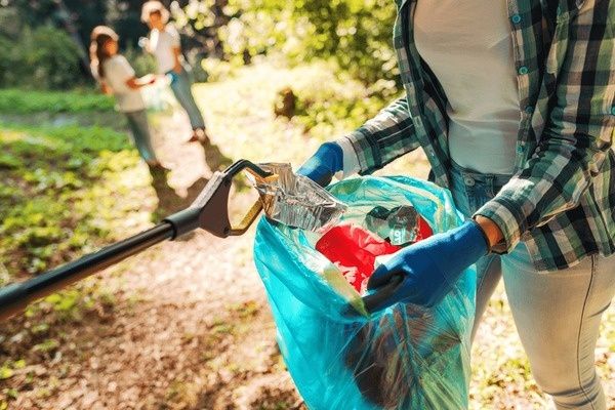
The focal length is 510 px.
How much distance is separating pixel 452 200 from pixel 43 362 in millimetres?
2705

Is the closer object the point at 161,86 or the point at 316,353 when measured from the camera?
the point at 316,353

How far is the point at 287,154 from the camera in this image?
5531 millimetres

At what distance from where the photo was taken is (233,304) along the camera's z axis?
3.29m

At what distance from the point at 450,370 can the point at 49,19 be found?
19.9 meters

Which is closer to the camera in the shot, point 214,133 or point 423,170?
point 423,170

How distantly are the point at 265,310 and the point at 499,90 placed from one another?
231 centimetres

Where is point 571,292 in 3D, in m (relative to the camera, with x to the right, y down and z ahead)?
(0.63, 0.21, 1.22)

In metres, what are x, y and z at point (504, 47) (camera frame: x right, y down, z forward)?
(0.43, -0.34, 1.10)

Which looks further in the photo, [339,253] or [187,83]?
[187,83]

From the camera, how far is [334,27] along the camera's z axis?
244 inches

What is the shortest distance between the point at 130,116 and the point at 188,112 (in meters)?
0.89

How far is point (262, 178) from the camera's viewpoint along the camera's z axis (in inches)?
48.1

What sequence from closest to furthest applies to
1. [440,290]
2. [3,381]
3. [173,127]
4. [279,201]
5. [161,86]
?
[440,290] < [279,201] < [3,381] < [161,86] < [173,127]

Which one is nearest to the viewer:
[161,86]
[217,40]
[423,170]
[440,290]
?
[440,290]

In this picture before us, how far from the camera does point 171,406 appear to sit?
2574 mm

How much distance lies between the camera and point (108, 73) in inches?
199

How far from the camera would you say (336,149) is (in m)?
1.42

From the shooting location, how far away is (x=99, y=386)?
2.78 meters

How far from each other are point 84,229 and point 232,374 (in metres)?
2.52

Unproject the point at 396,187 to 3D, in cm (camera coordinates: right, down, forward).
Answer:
(25, -5, 144)

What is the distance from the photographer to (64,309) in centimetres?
343

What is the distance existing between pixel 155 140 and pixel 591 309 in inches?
210
